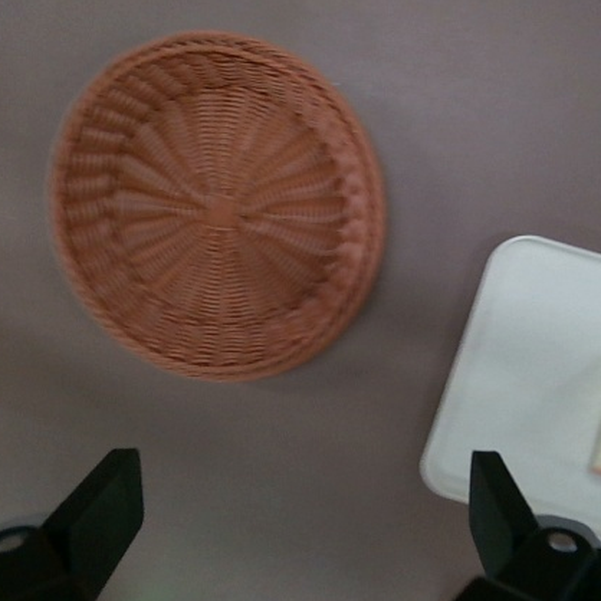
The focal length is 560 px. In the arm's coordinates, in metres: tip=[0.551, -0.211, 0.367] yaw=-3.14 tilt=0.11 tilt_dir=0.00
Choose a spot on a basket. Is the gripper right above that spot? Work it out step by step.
Basket: pixel (219, 209)
Where the gripper would land: (374, 279)
Error right in the picture ≈ -0.143 m
Error up in the picture ≈ 0.058 m
Picture right, in the arm's axes = (cos(yaw), sin(yaw)) = (cos(-3.14), sin(-3.14)) = (-1.000, -0.002)
Picture up, in the arm's axes = (-sin(yaw), cos(yaw)) = (0.002, -1.000)
Move = error right × picture right + error up × picture up = -0.143 × (-1.000, -0.002) + 0.058 × (0.002, -1.000) = (0.143, -0.058) m
Target = tip + move = (0.551, -0.211) + (0.143, -0.058) = (0.694, -0.269) m
Distance to move = √(0.143² + (-0.058)²) = 0.154 m
Lined up (within 0.02 m)? 0.154 ≥ 0.02, so no
